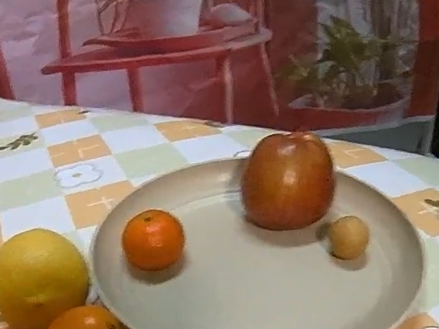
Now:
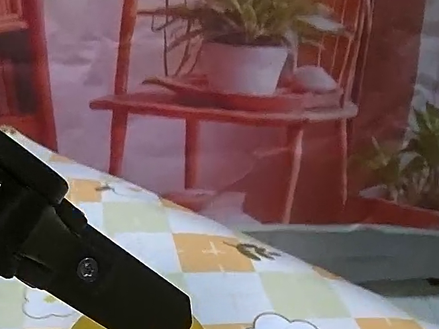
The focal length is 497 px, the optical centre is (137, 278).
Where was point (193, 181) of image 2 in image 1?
hidden
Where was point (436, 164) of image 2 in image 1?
[350, 68]
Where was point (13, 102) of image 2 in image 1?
out of view
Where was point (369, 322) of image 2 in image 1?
hidden
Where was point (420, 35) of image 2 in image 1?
out of view
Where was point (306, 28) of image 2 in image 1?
out of view
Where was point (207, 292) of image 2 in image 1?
[194, 149]
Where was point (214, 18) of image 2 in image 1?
out of view
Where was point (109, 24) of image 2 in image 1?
out of view
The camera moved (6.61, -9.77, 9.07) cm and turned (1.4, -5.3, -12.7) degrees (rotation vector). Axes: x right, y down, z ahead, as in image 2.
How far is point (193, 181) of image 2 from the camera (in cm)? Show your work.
Same point in image 1: hidden, so can't triangulate
Estimated depth ~ 86.7 cm
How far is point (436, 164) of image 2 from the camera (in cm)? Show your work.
Same point in image 1: (350, 68)
Lens distortion: too large to triangulate
Estimated depth ~ 83.3 cm
